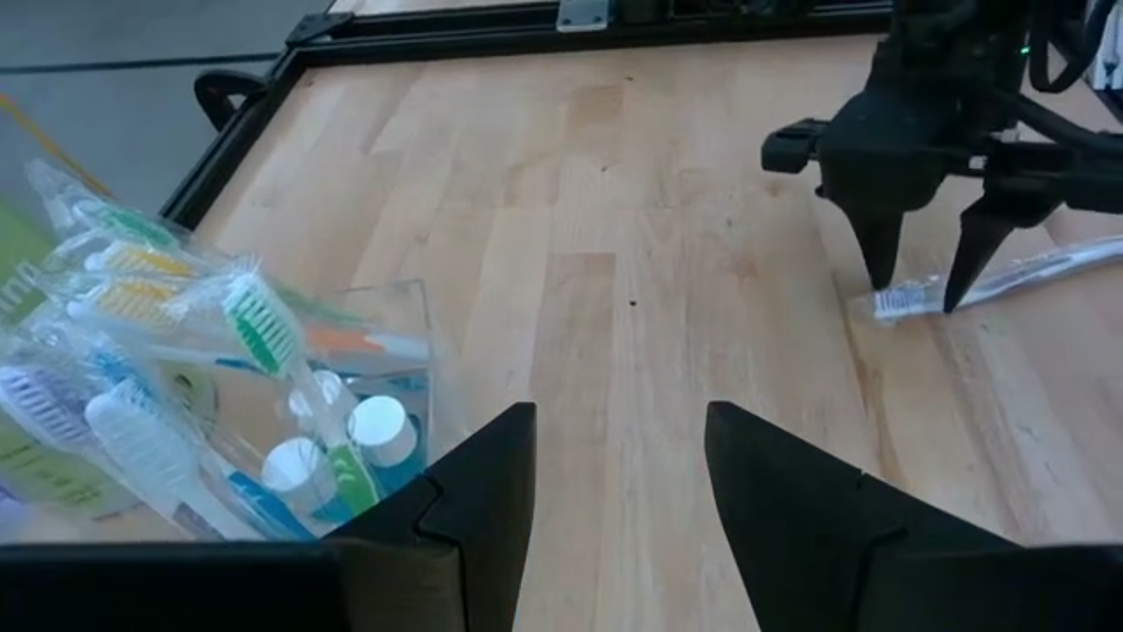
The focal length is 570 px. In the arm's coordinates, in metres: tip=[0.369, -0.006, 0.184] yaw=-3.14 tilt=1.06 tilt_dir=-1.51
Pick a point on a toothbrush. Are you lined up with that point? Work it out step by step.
Toothbrush: at (258, 316)
Going straight down, the gripper lands: below the picture
Offset right in the picture ~ -0.099 m
Offset up in the picture ~ 0.047 m
Picture right, in the arm's axes = (cos(yaw), sin(yaw)) = (cos(-3.14), sin(-3.14)) = (-1.000, -0.002)
Picture up, in the arm's axes = (-sin(yaw), cos(yaw)) = (0.002, -1.000)
Move = offset right * picture right + offset up * picture up = -0.099 * (-1.000, -0.002) + 0.047 * (0.002, -1.000) = (0.099, -0.047) m
Goal = tip + move = (0.369, -0.006) + (0.099, -0.047) = (0.468, -0.053) m
Length of the move = sqrt(0.099**2 + (-0.047)**2) = 0.110 m
Lined up (within 0.02 m)? 0.110 >= 0.02, so no
